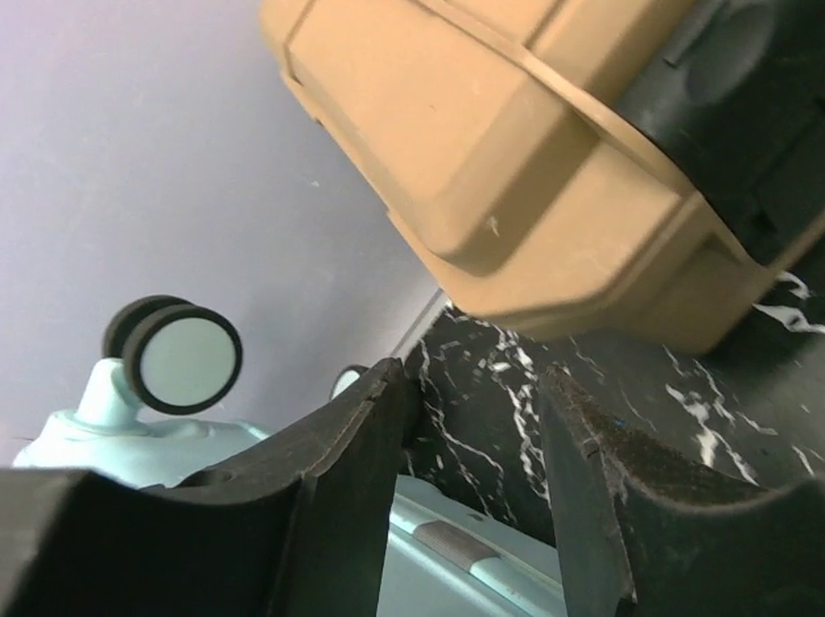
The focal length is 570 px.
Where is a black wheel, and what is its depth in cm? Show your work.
Position in the image: (182, 347)
Endpoints: (123, 359), (242, 359)
Apparent span = 242 − 123 = 119 px
True span ≈ 6.0 cm
Depth = focal length × true span ÷ apparent span = 570 × 6.0 ÷ 119 = 28.7 cm
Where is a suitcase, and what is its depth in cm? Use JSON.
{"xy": [610, 139], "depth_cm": 14.4}
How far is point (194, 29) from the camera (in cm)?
28.3
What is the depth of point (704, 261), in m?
0.221
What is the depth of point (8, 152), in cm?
27.5
